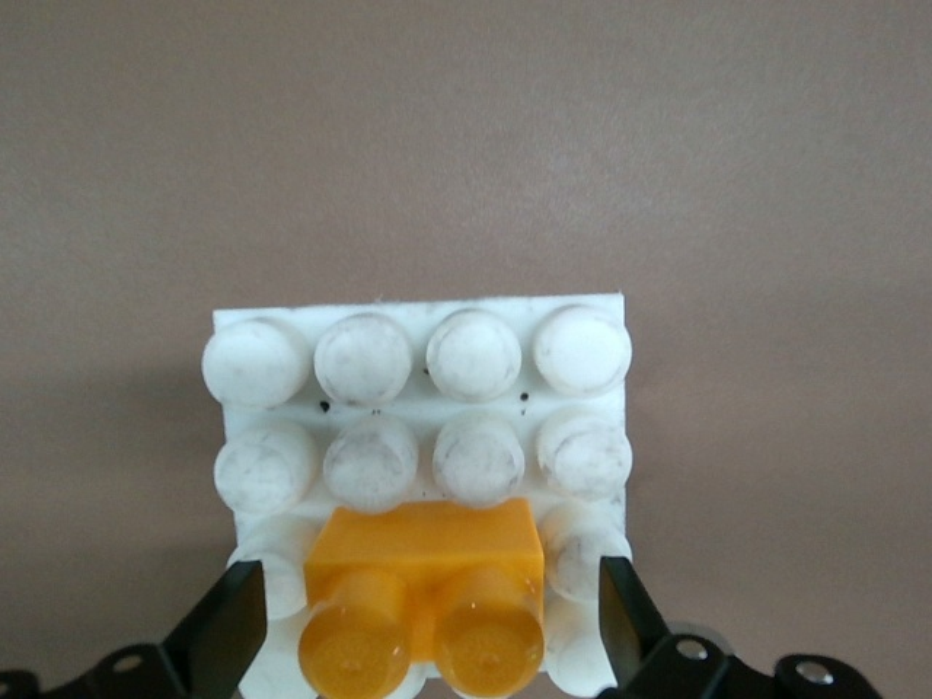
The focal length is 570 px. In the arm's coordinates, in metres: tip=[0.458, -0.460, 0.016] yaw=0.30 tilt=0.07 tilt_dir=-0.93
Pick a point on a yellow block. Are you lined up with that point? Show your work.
Yellow block: at (423, 581)
Spot straight below the gripper: (435, 569)
Error right in the picture ≈ -0.002 m
Error up in the picture ≈ 0.008 m, ignoring height (the point only appears below the landing spot because of the viewpoint)
Picture right, in the arm's axes = (cos(yaw), sin(yaw)) = (cos(0.30), sin(0.30)) = (0.955, 0.296)
Picture up, in the arm's axes = (-sin(yaw), cos(yaw)) = (-0.296, 0.955)
Move = error right × picture right + error up × picture up = -0.002 × (0.955, 0.296) + 0.008 × (-0.296, 0.955) = (-0.004, 0.007) m
Goal = tip + move = (0.458, -0.460) + (-0.004, 0.007) = (0.454, -0.453) m
Distance to move = √((-0.004)² + 0.007²) = 0.008 m
Lined up (within 0.02 m)? 0.008 < 0.02, so yes
